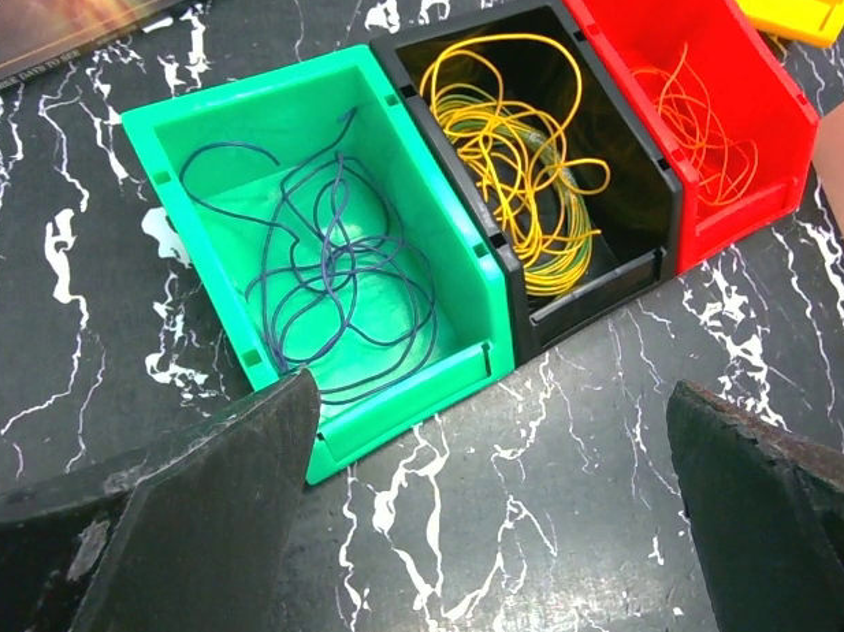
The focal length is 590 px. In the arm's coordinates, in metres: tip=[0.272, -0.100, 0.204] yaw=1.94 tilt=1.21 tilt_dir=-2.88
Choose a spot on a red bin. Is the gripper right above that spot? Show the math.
Red bin: at (736, 209)
Going straight down, the gripper lands at: (397, 455)
Gap right in the picture ≈ 0.196 m
Gap up in the picture ≈ 0.152 m
Picture right, in the arm's axes = (cos(yaw), sin(yaw)) = (cos(1.94), sin(1.94)) = (-0.361, 0.933)
Picture up, in the arm's axes = (-sin(yaw), cos(yaw)) = (-0.933, -0.361)
Move = gap right × picture right + gap up × picture up = 0.196 × (-0.361, 0.933) + 0.152 × (-0.933, -0.361) = (-0.213, 0.128) m
New position = tip + move = (0.272, -0.100) + (-0.213, 0.128) = (0.059, 0.028) m
Length of the move = √((-0.213)² + 0.128²) = 0.249 m
Lined up (within 0.02 m)? 0.249 ≥ 0.02, so no
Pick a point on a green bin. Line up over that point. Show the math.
Green bin: at (454, 307)
Going straight down, the gripper lands at: (397, 455)
Gap right in the picture ≈ 0.023 m
Gap up in the picture ≈ 0.078 m
Picture right, in the arm's axes = (cos(yaw), sin(yaw)) = (cos(1.94), sin(1.94)) = (-0.361, 0.933)
Picture up, in the arm's axes = (-sin(yaw), cos(yaw)) = (-0.933, -0.361)
Move = gap right × picture right + gap up × picture up = 0.023 × (-0.361, 0.933) + 0.078 × (-0.933, -0.361) = (-0.081, -0.007) m
New position = tip + move = (0.272, -0.100) + (-0.081, -0.007) = (0.191, -0.107) m
Length of the move = √((-0.081)² + (-0.007)²) = 0.081 m
Already lined up (within 0.02 m)? 0.081 ≥ 0.02, so no
